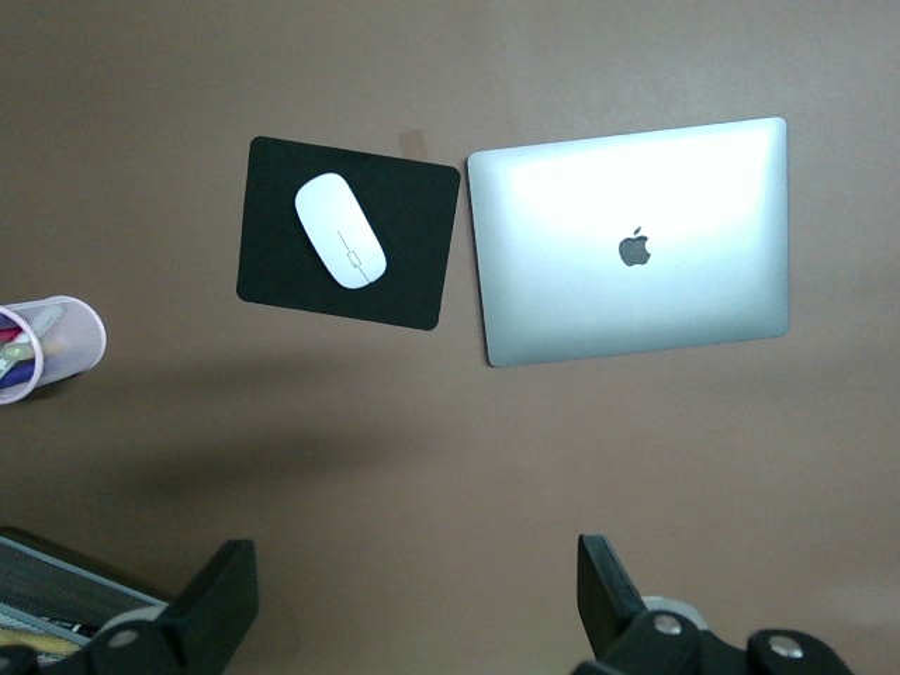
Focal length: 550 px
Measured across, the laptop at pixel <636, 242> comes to 21.1 cm.
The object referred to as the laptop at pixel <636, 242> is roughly 30.3 cm long.
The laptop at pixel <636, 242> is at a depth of 53.2 cm.
